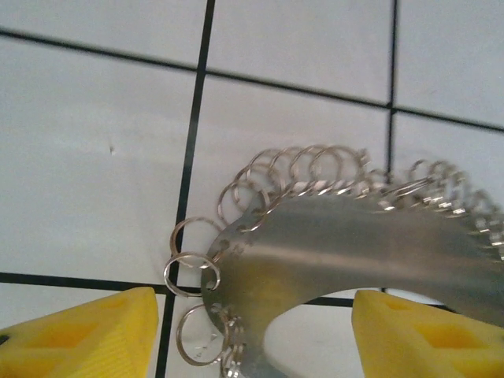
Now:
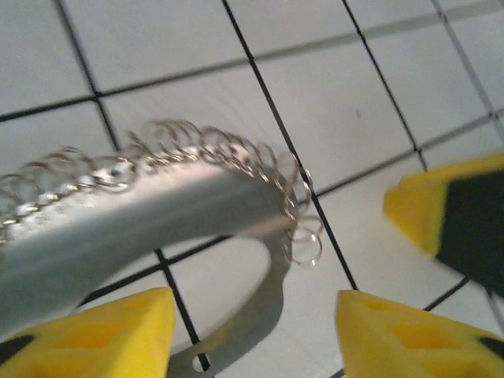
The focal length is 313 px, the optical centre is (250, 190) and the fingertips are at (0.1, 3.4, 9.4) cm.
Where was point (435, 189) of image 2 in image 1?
out of view
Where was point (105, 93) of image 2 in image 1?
[398, 107]
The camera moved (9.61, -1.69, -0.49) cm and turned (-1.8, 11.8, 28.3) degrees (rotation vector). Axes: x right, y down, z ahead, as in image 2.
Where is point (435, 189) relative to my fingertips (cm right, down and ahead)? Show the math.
Match in image 1: out of view, so can't triangulate
Estimated depth ≈ 12.6 cm
Right of the camera = (x - centre x) × depth / focal length = (435 - 250) × 12.6 / 313 = 7.4 cm
Down from the camera = (y - centre y) × depth / focal length = (189 - 190) × 12.6 / 313 = 0.0 cm
From the fingertips = (right, down, depth) - fingertips = (7.4, 0.0, 12.6) - (0.1, 3.4, 9.4) = (7.3, -3.4, 3.2) cm
Between the fingers? no
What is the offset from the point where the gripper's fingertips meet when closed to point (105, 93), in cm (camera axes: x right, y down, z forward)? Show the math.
Match in image 1: (398, 107)
Lens distortion: small
With the camera's turn undone = (398, 107) rotated by (1.8, -11.8, -28.3) degrees = (274, 59)
Shift in x = 274 - 105 = 169 px
Pixels from centre = 274 - 250 = 24 px
Depth = (focal length × move right - pixels from centre × move ahead) / shift = (313 × 9.61 - 24 × (-0.49)) / 169 = (3007.93 - (-11.76)) / 169 = 3019.69 / 169 = 17.9 cm
Right of the camera = (x - centre x) × depth / focal length = (105 - 250) × 17.9 / 313 = -8.3 cm
Down from the camera = (y - centre y) × depth / focal length = (93 - 190) × 17.9 / 313 = -5.5 cm
From the fingertips = (right, down, depth) - fingertips = (-8.3, -5.5, 17.9) - (0.1, 3.4, 9.4) = (-8.4, -8.9, 8.5) cm
Between the fingers? no
